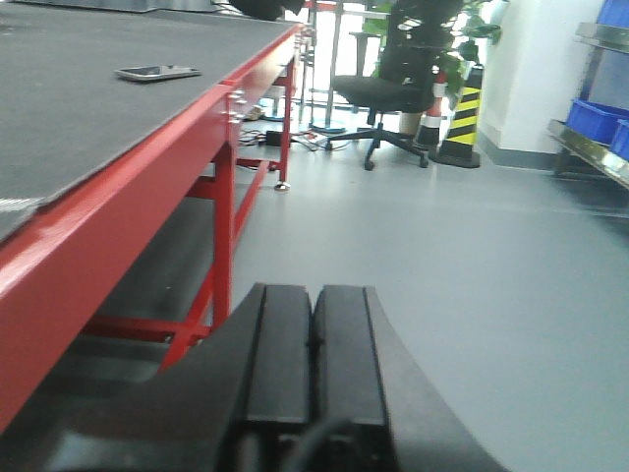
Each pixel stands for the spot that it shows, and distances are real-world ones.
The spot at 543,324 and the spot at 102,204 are 1.62 meters apart.
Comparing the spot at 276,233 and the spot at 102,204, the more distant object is the spot at 276,233.
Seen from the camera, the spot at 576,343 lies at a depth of 1.56 meters.
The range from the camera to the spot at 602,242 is 2.26 meters.
